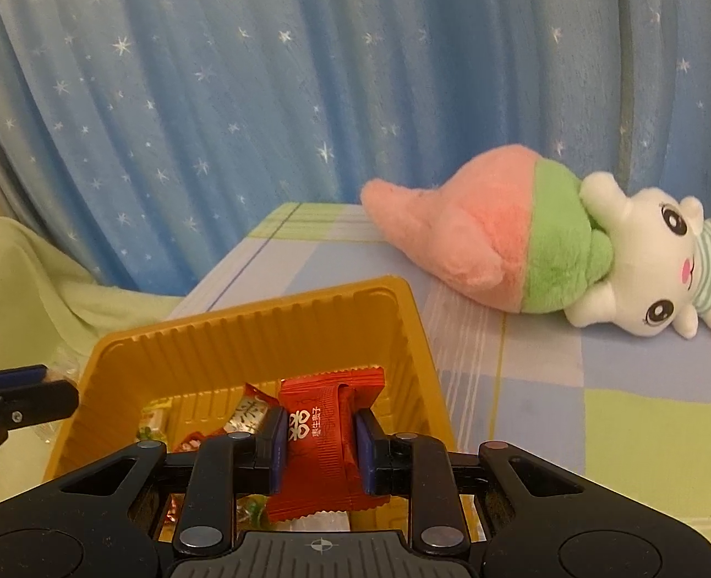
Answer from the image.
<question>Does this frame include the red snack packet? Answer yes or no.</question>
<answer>Yes</answer>
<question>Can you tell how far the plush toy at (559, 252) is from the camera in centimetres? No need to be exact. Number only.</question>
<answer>28</answer>
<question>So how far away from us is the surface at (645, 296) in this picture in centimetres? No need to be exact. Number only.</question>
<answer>27</answer>
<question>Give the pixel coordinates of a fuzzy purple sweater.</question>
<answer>Not in the image</answer>
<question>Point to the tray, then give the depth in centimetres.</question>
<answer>(245, 324), 31 centimetres</answer>
